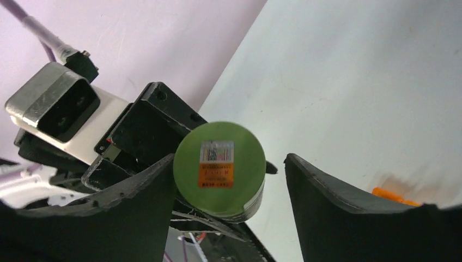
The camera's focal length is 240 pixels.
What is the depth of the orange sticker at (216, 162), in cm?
12.3
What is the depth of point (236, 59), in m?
0.733
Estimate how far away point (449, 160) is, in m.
0.319
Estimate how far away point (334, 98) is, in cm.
46.4
